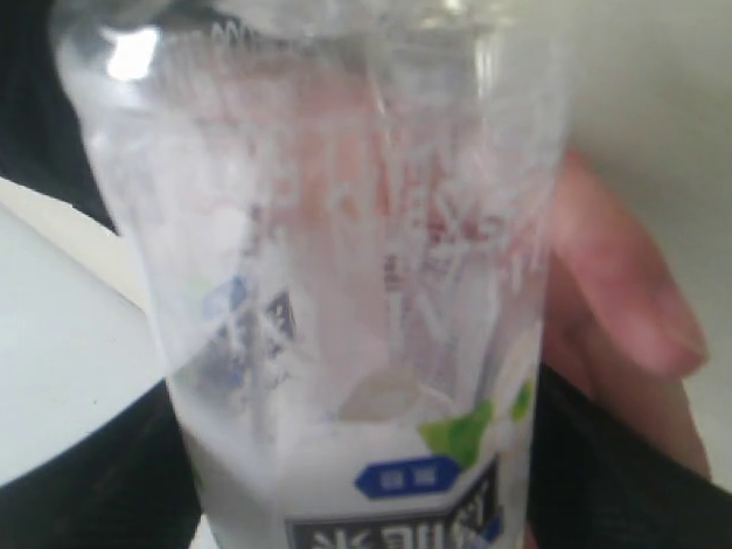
Input: For this image, determine the depth of the point at (612, 105).
A. 5.4 inches
B. 2.7 inches
Output: A
Input: For this image, determine the depth of the point at (96, 340).
A. 20.2 inches
B. 38.4 inches
Output: A
Input: For this image, determine the depth of the point at (710, 58).
A. 29.3 inches
B. 4.7 inches
C. 8.6 inches
D. 15.9 inches
Output: B
Input: For this image, determine the depth of the point at (78, 405).
A. 12.6 inches
B. 18.8 inches
Output: B
